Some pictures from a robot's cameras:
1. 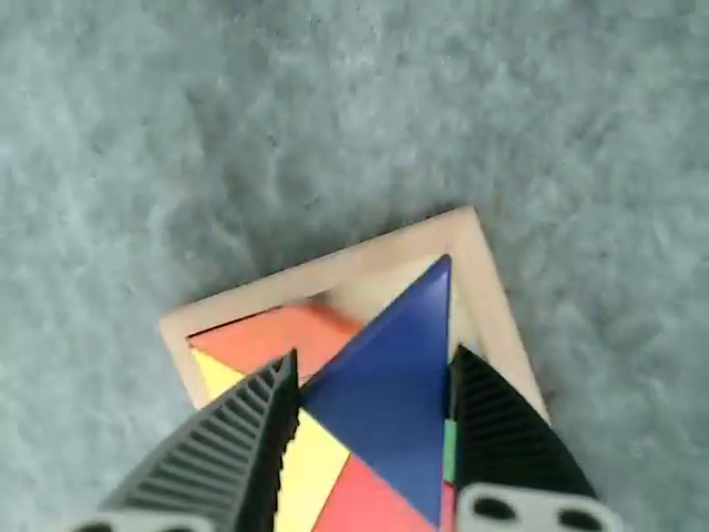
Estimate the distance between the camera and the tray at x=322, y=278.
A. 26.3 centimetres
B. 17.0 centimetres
B
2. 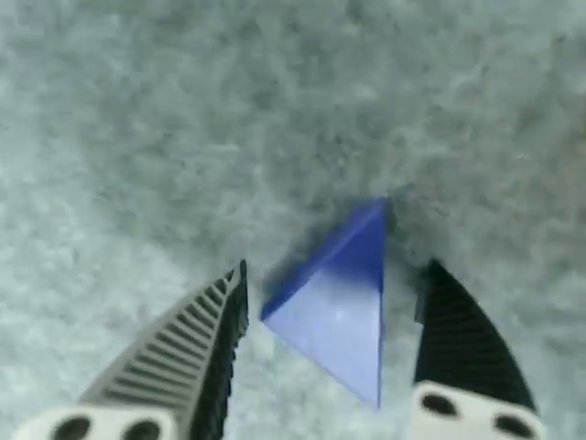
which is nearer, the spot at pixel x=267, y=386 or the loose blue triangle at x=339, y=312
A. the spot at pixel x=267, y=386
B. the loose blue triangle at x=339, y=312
B
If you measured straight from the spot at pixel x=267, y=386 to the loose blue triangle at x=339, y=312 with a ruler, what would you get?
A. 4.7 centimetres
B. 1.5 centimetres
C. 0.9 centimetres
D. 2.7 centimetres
A
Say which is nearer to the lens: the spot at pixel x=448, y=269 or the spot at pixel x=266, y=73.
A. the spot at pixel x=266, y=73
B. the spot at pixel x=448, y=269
A
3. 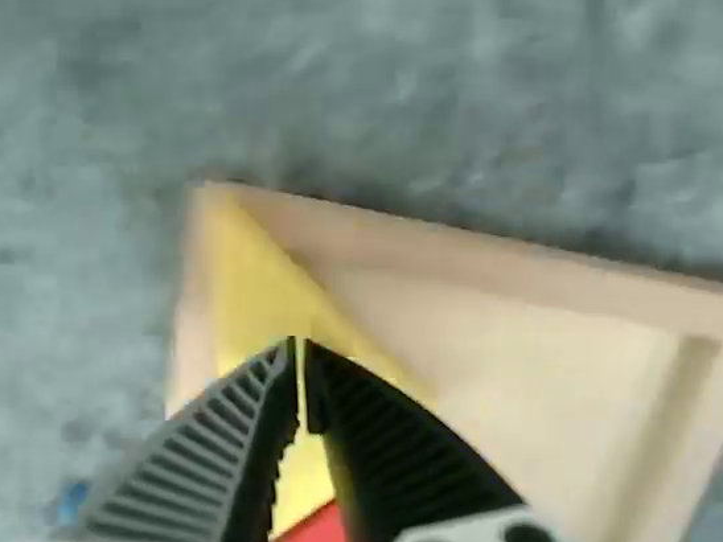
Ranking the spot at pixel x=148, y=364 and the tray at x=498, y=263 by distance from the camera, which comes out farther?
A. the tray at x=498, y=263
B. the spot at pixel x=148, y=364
B
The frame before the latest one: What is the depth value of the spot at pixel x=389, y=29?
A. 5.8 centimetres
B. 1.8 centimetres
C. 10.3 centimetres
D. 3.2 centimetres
C
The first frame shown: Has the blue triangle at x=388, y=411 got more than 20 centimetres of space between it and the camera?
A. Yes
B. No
B
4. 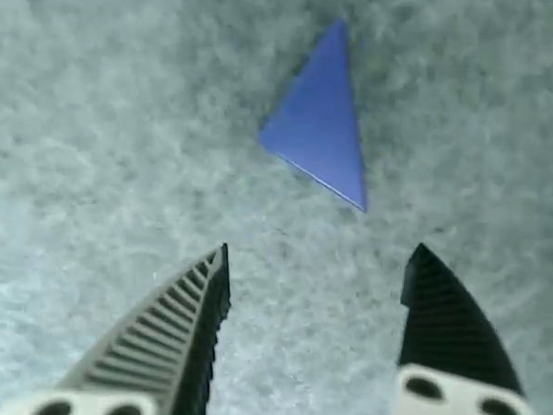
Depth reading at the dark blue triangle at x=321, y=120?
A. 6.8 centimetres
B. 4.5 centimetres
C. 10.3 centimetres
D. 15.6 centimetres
D
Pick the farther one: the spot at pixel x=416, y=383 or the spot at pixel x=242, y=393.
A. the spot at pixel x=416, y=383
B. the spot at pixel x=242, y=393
B
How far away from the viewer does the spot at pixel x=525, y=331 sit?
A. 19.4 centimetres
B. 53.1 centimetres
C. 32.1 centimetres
A
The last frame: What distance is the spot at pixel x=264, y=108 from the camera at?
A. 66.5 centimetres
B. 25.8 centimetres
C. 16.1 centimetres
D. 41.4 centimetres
C
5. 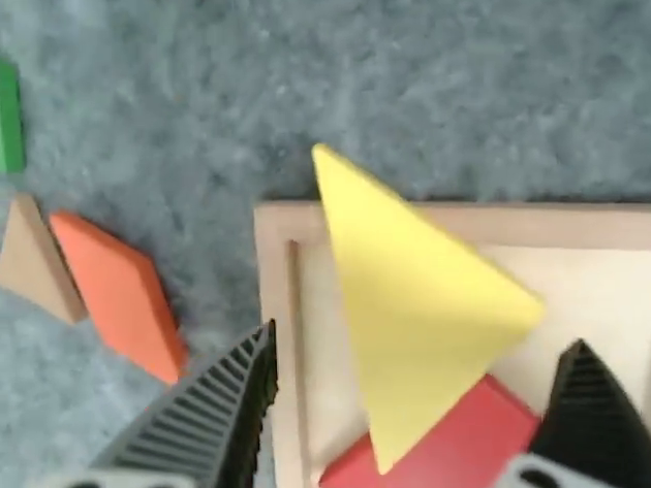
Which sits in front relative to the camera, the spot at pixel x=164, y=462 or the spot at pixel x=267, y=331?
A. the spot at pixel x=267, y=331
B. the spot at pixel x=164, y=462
B
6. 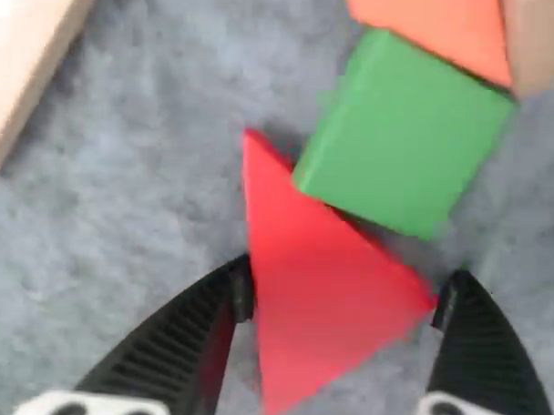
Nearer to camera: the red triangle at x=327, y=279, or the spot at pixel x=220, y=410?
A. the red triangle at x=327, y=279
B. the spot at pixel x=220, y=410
A
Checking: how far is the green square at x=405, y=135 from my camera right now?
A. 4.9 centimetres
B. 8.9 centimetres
B
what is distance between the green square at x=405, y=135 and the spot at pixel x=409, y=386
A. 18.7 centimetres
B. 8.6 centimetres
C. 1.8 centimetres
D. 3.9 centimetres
B
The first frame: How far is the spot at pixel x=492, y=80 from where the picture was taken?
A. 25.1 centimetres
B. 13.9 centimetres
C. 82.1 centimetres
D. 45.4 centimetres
B
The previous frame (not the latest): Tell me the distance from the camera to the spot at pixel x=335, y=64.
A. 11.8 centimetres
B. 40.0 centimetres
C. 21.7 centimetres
A
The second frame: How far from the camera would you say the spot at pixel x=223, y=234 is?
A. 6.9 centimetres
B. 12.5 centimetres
B
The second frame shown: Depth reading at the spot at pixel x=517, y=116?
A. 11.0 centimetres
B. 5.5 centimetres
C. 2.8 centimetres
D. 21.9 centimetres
A
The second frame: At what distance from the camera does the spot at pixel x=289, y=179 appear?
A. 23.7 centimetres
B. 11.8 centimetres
B
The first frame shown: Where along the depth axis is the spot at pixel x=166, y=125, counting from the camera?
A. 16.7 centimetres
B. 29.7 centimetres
A
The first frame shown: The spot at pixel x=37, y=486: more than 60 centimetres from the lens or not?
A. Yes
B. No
B
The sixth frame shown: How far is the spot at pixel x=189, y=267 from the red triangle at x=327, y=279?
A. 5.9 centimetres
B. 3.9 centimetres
B
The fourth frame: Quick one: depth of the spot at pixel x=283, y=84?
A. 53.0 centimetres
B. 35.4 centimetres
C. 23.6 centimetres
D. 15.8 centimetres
D
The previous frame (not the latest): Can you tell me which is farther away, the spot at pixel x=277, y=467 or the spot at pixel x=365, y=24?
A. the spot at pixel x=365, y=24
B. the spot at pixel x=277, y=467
B
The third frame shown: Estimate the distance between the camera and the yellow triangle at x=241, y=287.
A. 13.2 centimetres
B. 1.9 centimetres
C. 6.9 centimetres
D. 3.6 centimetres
A
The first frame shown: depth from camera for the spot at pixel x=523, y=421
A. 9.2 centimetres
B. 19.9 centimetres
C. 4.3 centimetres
A
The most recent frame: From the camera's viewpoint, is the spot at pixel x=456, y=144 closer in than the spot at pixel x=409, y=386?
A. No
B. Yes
B
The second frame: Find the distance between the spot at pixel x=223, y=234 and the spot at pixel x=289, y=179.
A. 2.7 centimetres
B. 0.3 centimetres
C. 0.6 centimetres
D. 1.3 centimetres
A
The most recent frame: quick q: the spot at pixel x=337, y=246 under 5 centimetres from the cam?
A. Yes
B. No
B
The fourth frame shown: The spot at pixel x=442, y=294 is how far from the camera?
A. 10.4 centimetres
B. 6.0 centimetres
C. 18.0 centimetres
A
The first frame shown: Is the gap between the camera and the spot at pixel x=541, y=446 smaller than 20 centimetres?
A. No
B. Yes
B
